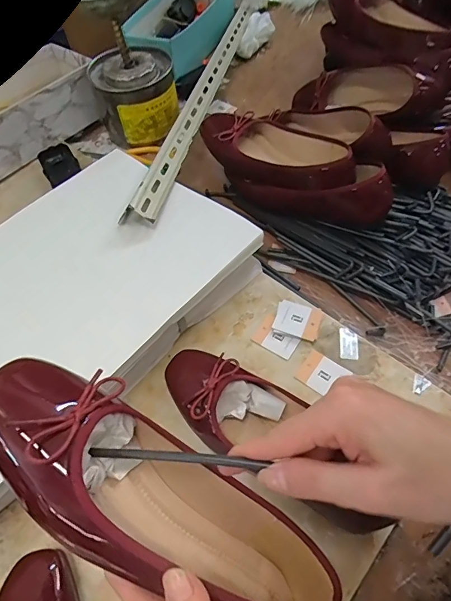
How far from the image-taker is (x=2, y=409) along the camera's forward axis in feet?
0.790

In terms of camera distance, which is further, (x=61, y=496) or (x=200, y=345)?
(x=200, y=345)

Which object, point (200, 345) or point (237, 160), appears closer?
point (200, 345)

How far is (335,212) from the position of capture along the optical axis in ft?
1.755

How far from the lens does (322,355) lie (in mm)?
456

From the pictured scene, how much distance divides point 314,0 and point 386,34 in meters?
0.436

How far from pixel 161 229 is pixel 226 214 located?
8.1cm

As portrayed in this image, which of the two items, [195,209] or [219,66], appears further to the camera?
[219,66]

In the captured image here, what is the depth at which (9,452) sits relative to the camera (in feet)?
0.740

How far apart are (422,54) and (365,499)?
0.619 meters

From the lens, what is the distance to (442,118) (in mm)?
599

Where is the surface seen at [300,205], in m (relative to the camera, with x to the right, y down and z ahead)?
(0.105, -0.132, 0.550)

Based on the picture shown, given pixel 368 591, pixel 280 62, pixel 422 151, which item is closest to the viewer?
pixel 368 591

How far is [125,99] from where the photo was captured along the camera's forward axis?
62.2 cm

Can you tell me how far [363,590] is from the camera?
0.343 metres

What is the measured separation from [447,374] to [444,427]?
27.4cm

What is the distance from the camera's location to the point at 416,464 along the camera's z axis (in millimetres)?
188

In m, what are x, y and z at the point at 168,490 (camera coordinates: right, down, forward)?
(-0.039, 0.131, 0.274)

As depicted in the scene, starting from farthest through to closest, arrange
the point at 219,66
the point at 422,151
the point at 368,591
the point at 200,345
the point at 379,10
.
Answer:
the point at 219,66 → the point at 379,10 → the point at 422,151 → the point at 200,345 → the point at 368,591

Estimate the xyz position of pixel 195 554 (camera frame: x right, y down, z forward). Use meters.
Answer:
(-0.019, 0.165, 0.258)

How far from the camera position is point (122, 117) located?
0.640 meters

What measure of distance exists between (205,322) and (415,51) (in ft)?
1.601

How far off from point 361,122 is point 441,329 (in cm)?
32.2
